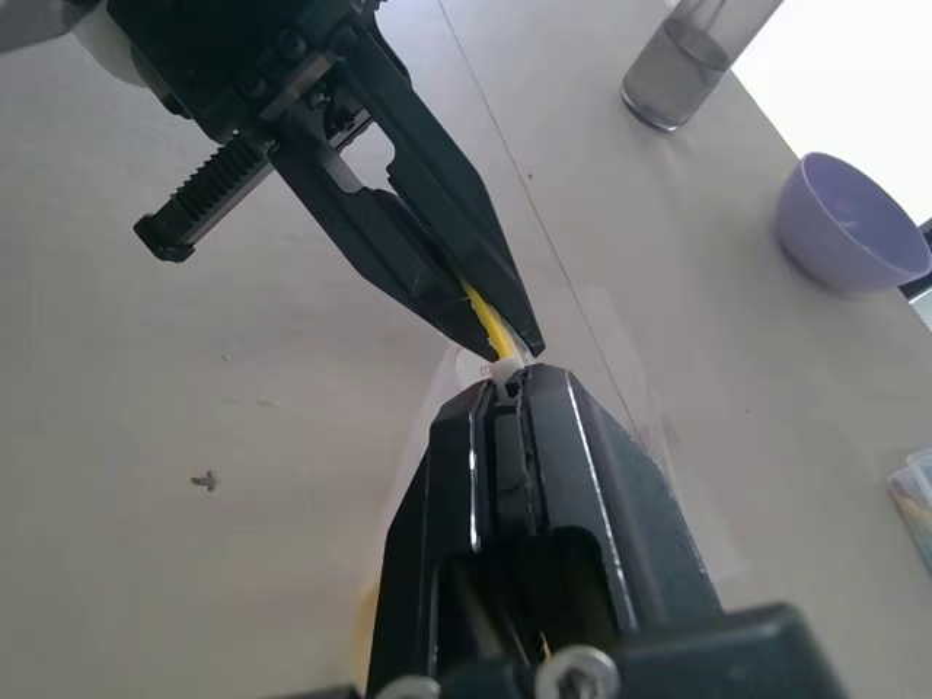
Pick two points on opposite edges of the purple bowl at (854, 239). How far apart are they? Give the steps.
Actual span ≈ 12.3 cm
Endpoints: (788, 180), (903, 283)
Span in the image = √((903 − 788)² + (283 − 180)²) = 154 px
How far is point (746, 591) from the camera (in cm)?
29.3
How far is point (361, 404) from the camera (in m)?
0.262
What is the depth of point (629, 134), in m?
0.498
